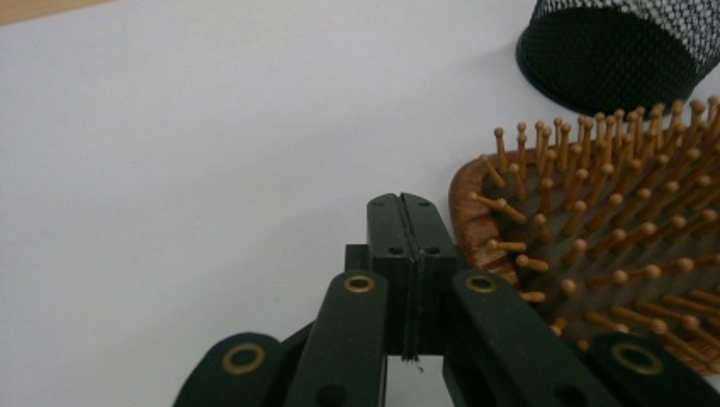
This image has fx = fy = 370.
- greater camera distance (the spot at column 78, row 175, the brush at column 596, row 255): spot at column 78, row 175
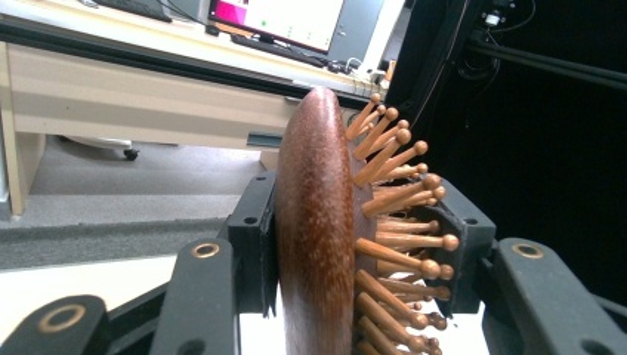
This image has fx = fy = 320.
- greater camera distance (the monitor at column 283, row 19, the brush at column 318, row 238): monitor
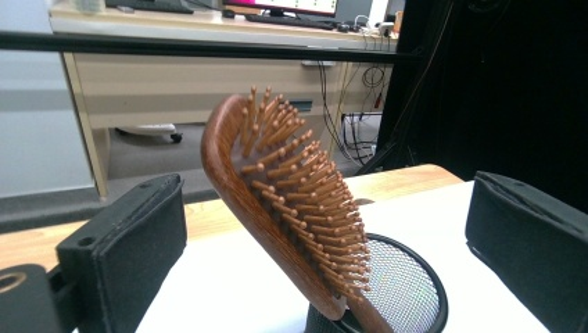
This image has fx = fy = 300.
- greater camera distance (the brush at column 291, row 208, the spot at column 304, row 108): spot at column 304, row 108
